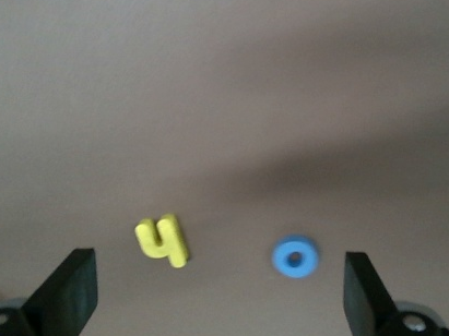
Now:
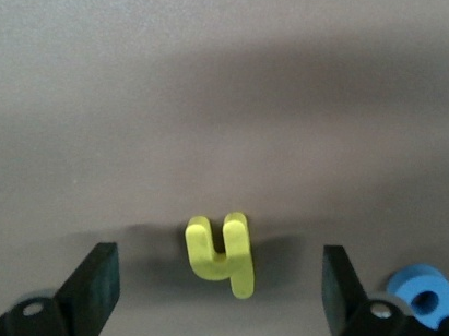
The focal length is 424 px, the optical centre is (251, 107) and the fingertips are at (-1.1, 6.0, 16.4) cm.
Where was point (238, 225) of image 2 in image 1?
[168, 222]
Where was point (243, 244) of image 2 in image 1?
[173, 234]
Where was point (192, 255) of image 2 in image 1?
[142, 243]
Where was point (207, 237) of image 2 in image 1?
[149, 231]
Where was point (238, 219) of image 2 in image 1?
[168, 218]
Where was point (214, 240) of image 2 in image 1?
[155, 232]
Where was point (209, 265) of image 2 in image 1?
[154, 249]
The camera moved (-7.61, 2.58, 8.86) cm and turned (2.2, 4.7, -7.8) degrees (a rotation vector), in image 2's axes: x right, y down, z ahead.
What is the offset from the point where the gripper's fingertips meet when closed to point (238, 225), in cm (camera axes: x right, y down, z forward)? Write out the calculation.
In image 1: (168, 222)
Lens distortion: small
Corrected for the turn = (168, 222) rotated by (-2.2, -4.7, 7.8) degrees = (114, 227)
Shift in x = 114 − 238 = -124 px
Pixels from centre = 114 − 251 = -137 px
Depth = (focal length × move right − pixels from centre × move ahead) / shift = (424 × (-7.61) − (-137) × 8.86) / (-124) = (-3226.64 − (-1213.82)) / (-124) = -2012.82 / (-124) = 16.2 cm
Right of the camera = (x − centre x) × depth / focal length = (238 − 251) × 16.2 / 424 = -0.5 cm
Down from the camera = (y − centre y) × depth / focal length = (225 − 107) × 16.2 / 424 = 4.5 cm
From the fingertips = (right, down, depth) − fingertips = (-0.5, 4.5, 16.2) − (-1.1, 6.0, 16.4) = (0.6, -1.5, -0.2) cm
Between the fingers? maybe
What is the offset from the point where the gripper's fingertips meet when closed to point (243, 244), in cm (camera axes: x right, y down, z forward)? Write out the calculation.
In image 1: (173, 234)
Lens distortion: small
Corrected for the turn = (173, 234) rotated by (-2.2, -4.7, 7.8) degrees = (117, 240)
Shift in x = 117 − 243 = -126 px
Pixels from centre = 117 − 251 = -134 px
Depth = (focal length × move right − pixels from centre × move ahead) / shift = (424 × (-7.61) − (-134) × 8.86) / (-126) = (-3226.64 − (-1187.24)) / (-126) = -2039.4 / (-126) = 16.2 cm
Right of the camera = (x − centre x) × depth / focal length = (243 − 251) × 16.2 / 424 = -0.3 cm
Down from the camera = (y − centre y) × depth / focal length = (244 − 107) × 16.2 / 424 = 5.2 cm
From the fingertips = (right, down, depth) − fingertips = (-0.3, 5.2, 16.2) − (-1.1, 6.0, 16.4) = (0.8, -0.8, -0.2) cm
Between the fingers? yes
